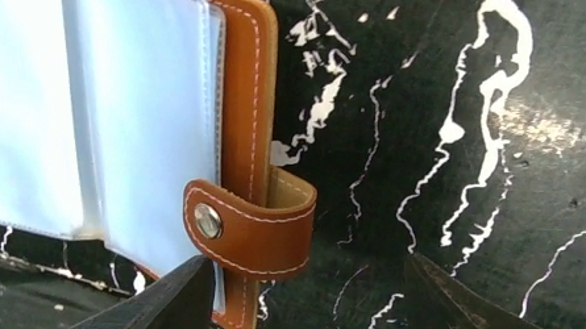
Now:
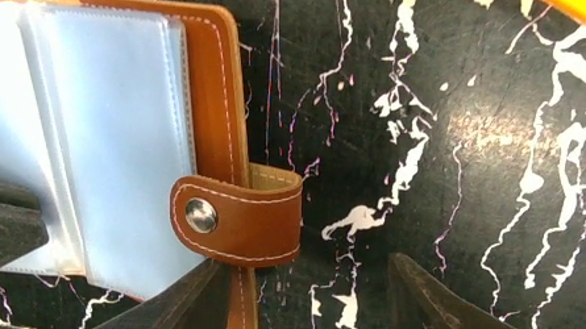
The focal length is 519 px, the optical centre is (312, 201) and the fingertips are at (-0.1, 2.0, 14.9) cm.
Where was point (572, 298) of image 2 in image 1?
[489, 261]
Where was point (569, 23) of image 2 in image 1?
out of view
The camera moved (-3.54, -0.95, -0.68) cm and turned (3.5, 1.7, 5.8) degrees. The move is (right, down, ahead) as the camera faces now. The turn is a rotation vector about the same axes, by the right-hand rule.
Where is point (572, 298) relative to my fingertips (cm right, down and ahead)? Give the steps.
In image 1: (489, 261)
Lens distortion: small
Without the rotation = (489, 261) rotated by (-3.5, -1.7, -5.8) degrees = (480, 275)
Parallax in x = 480 - 572 = -92 px
Pixels from centre = 480 - 312 = 168 px
Depth = (focal length * move right - pixels from centre * move ahead) / parallax = (519 * (-3.54) - 168 * (-0.68)) / (-92) = (-1837.26 - (-114.24)) / (-92) = -1723.02 / (-92) = 18.7 cm
Right of the camera = (x - centre x) * depth / focal length = (572 - 312) * 18.7 / 519 = 9.4 cm
Down from the camera = (y - centre y) * depth / focal length = (298 - 201) * 18.7 / 519 = 3.5 cm
Offset = (right, down, depth) - fingertips = (9.4, 3.5, 18.7) - (-0.1, 2.0, 14.9) = (9.5, 1.5, 3.8) cm
Between the fingers? no
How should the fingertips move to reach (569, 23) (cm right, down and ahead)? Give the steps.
In image 1: out of view, so can't triangulate
Estimated depth ~ 14.7 cm
Right of the camera = (x - centre x) * depth / focal length = (569 - 312) * 14.7 / 519 = 7.3 cm
Down from the camera = (y - centre y) * depth / focal length = (23 - 201) * 14.7 / 519 = -5.0 cm
Offset = (right, down, depth) - fingertips = (7.3, -5.0, 14.7) - (-0.1, 2.0, 14.9) = (7.4, -7.0, -0.2) cm
Between the fingers? no
